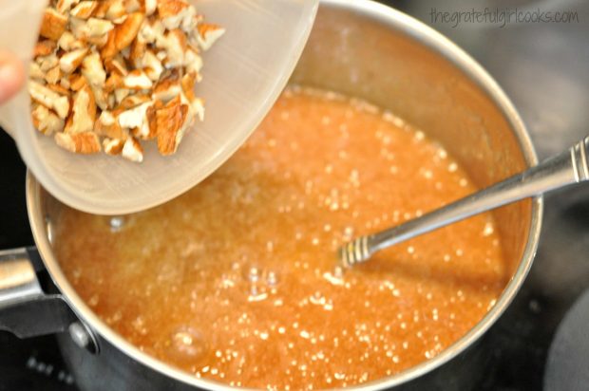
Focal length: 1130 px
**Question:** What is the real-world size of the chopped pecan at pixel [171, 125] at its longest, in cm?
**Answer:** 1.5

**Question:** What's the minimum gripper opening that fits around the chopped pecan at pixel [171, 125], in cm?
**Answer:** 0.8

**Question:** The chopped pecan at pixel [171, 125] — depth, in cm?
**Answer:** 28.0

